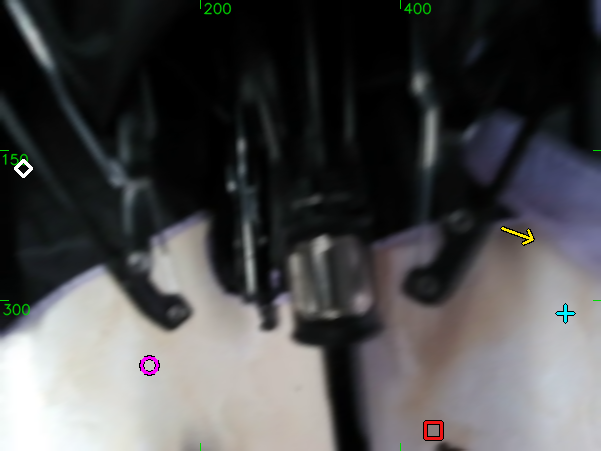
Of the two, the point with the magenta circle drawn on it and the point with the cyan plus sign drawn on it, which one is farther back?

The point with the cyan plus sign drawn on it

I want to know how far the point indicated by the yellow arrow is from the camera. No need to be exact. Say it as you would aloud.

Thirteen centimetres

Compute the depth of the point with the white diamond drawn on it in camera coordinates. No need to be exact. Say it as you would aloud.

Ten centimetres

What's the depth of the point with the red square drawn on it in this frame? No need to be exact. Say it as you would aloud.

Twelve centimetres

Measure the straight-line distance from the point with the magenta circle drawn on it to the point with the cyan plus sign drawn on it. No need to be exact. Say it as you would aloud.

Twelve centimetres

